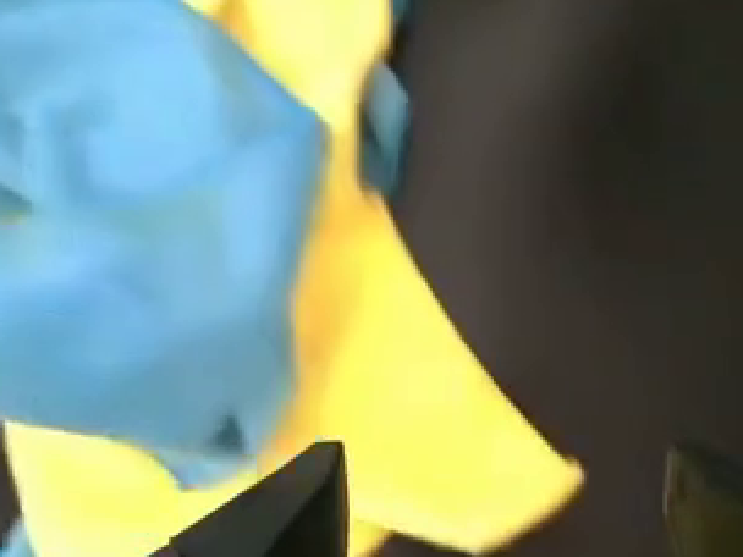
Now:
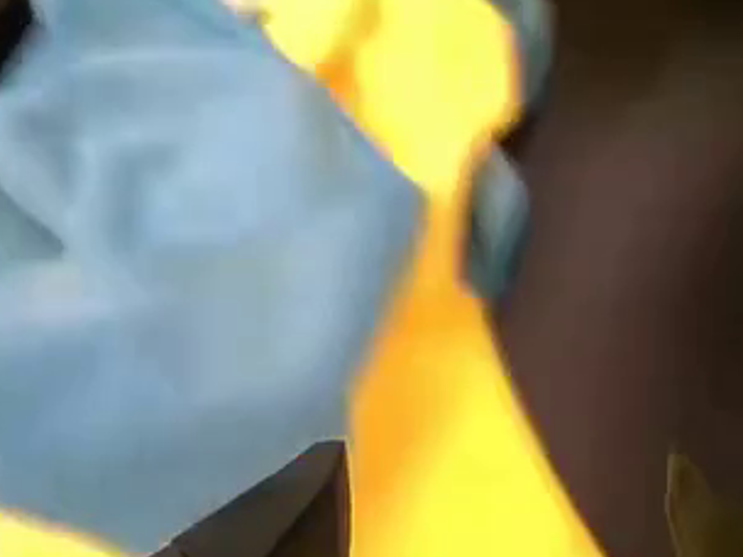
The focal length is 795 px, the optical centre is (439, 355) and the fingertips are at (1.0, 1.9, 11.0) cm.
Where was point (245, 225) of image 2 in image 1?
[182, 171]
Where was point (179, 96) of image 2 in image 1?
[93, 49]
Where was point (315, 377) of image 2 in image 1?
[260, 294]
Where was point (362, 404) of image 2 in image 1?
[298, 301]
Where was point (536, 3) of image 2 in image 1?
out of view
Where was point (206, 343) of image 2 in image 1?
[171, 279]
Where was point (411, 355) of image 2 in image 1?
[331, 254]
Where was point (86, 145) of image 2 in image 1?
[21, 108]
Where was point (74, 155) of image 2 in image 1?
[13, 119]
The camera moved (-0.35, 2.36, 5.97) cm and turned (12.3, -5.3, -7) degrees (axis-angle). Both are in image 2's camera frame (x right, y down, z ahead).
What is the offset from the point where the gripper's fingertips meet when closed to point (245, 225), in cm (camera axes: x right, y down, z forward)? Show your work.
Same point in image 1: (182, 171)
Lens distortion: small
With the camera's turn undone = (182, 171) rotated by (-12.3, 5.3, 7) degrees = (280, 323)
Shift in y = 323 − 225 = 98 px
Pixels from centre = 323 − 355 = -32 px
Depth = (focal length × move down − pixels from centre × move ahead) / shift = (795 × 2.36 − (-32) × 5.97) / 98 = (1876.2 − (-191.04)) / 98 = 2067.24 / 98 = 21.1 cm
Right of the camera = (x − centre x) × depth / focal length = (245 − 439) × 21.1 / 795 = -5.1 cm
Down from the camera = (y − centre y) × depth / focal length = (225 − 355) × 21.1 / 795 = -3.5 cm
Offset = (right, down, depth) − fingertips = (-5.1, -3.5, 21.1) − (1.0, 1.9, 11.0) = (-6.1, -5.4, 10.1) cm
Between the fingers? no
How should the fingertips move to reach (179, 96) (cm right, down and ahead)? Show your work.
Same point in image 1: (93, 49)
Lens distortion: small
With the camera's turn undone = (93, 49) rotated by (-12.3, 5.3, 7) degrees = (221, 208)
Shift in y = 208 − 96 = 112 px
Pixels from centre = 208 − 355 = -147 px
Depth = (focal length × move down − pixels from centre × move ahead) / shift = (795 × 2.36 − (-147) × 5.97) / 112 = (1876.2 − (-877.59)) / 112 = 2753.79 / 112 = 24.6 cm
Right of the camera = (x − centre x) × depth / focal length = (179 − 439) × 24.6 / 795 = -8.0 cm
Down from the camera = (y − centre y) × depth / focal length = (96 − 355) × 24.6 / 795 = -8.0 cm
Offset = (right, down, depth) − fingertips = (-8.0, -8.0, 24.6) − (1.0, 1.9, 11.0) = (-9.0, -9.9, 13.6) cm
Between the fingers? no
